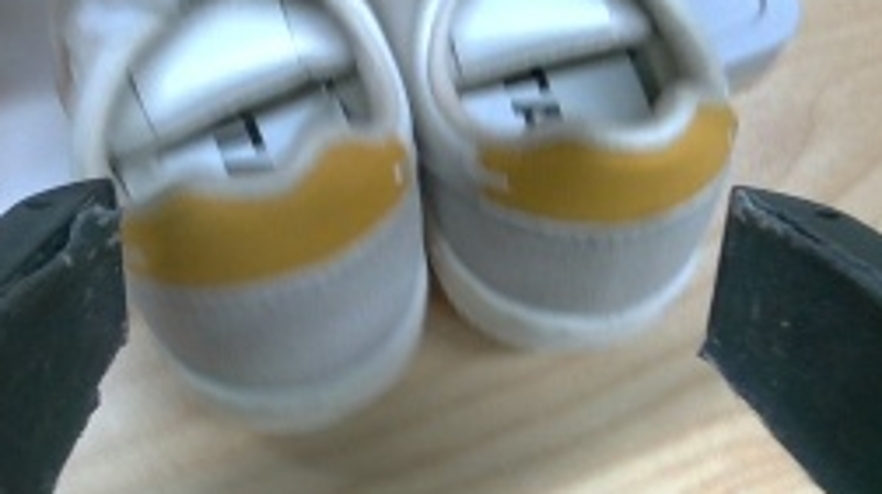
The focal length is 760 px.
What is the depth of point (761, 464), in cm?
17.0
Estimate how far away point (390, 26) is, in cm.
15.2
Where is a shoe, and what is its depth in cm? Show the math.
Location: (561, 71)
Edges: (410, 95), (695, 22)
Size in the image = sqrt((695 - 410)**2 + (95 - 22)**2) = 294 px
Actual size ~ 5.9 cm
Depth = focal length * actual size / size in the image = 760 * 5.9 / 294 = 15.3 cm
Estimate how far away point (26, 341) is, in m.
0.072
